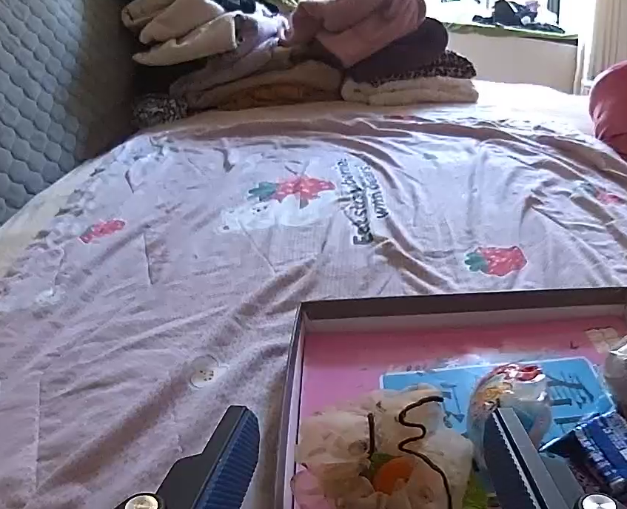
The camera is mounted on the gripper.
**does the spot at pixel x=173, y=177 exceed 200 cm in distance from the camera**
no

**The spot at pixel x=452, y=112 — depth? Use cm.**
107.4 cm

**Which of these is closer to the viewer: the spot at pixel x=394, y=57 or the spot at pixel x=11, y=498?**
the spot at pixel x=11, y=498

